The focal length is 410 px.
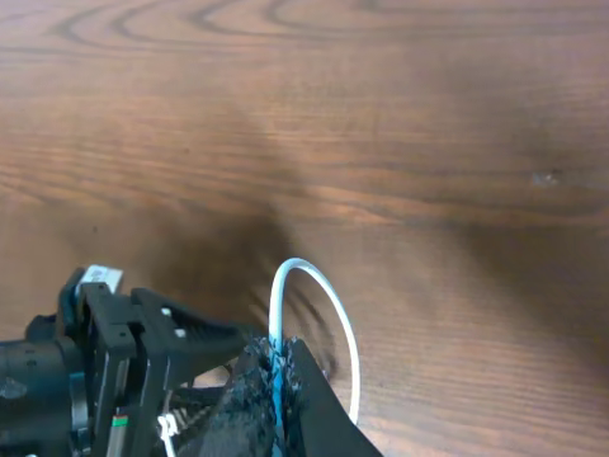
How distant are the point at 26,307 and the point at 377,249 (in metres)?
0.342

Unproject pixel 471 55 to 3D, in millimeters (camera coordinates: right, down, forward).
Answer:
(154, -161, 396)

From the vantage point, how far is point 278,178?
1.260 feet

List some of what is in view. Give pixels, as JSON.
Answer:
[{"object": "white cable", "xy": [277, 302]}]

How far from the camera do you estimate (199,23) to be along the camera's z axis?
0.471 m

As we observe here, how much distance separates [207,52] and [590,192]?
15.27 inches

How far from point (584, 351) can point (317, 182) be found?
0.233 m

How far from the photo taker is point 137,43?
477 mm

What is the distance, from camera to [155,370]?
17.5 cm

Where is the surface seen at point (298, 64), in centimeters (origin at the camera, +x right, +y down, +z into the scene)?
(-0.7, -17.0, 42.6)

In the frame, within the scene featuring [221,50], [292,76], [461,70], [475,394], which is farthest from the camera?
[221,50]

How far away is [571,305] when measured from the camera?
312 millimetres

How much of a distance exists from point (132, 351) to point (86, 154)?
340mm

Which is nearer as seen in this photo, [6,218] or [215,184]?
[215,184]

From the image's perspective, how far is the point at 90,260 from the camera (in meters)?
0.387

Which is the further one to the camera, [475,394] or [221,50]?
[221,50]

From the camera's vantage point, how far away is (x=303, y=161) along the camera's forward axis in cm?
38.5

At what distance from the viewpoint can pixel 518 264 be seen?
326mm
